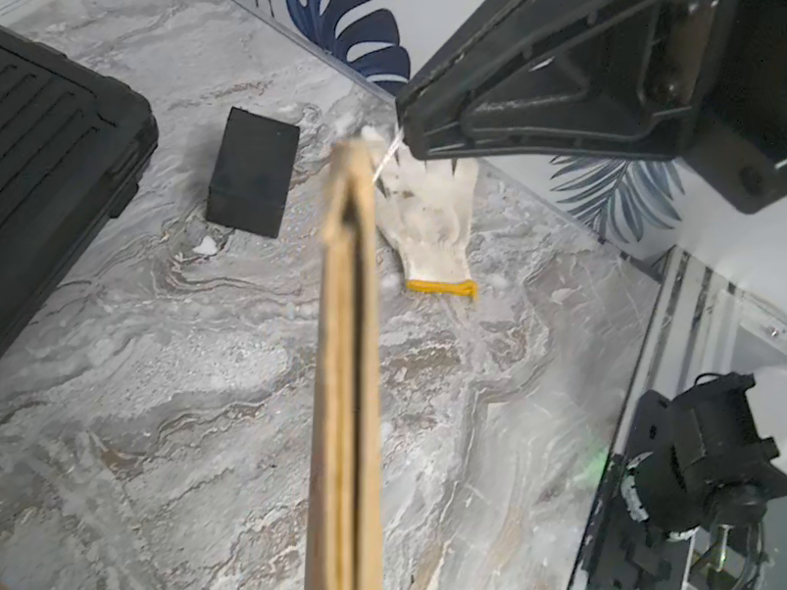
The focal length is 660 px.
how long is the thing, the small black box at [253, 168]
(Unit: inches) 4.4
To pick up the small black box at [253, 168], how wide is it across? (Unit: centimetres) 6.9
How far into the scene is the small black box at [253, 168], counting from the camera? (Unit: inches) 24.0
